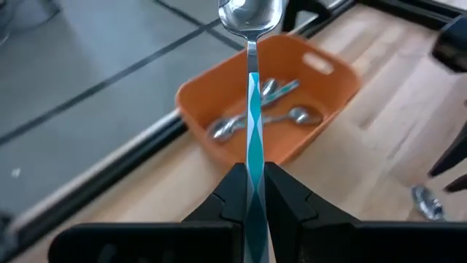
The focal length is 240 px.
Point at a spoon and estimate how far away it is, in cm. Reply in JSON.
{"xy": [428, 205], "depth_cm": 26.3}
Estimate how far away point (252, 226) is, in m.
0.086
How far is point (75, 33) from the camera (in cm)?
205.8
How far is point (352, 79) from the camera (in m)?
0.293
